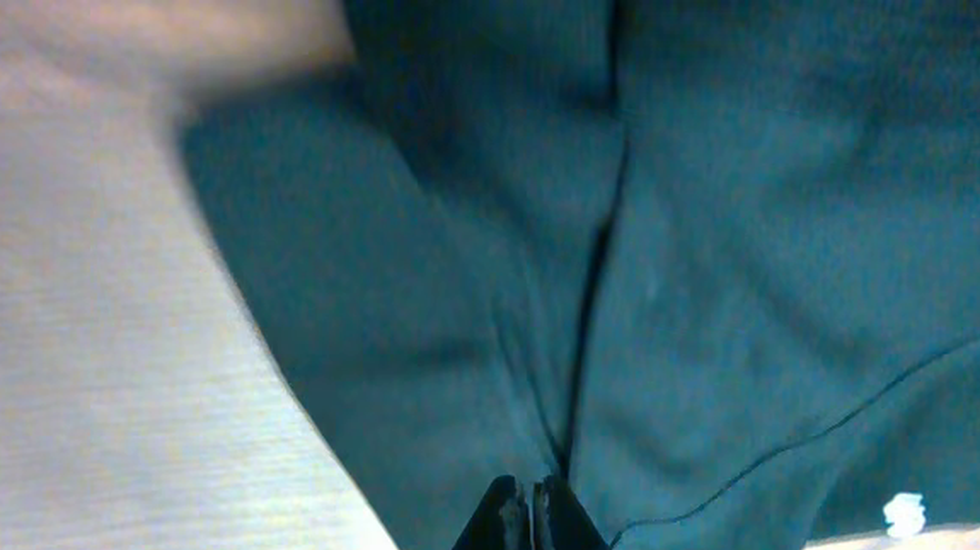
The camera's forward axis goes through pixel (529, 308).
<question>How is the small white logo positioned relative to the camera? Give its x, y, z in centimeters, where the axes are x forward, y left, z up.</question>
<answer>(22.0, -15.0, -8.2)</answer>
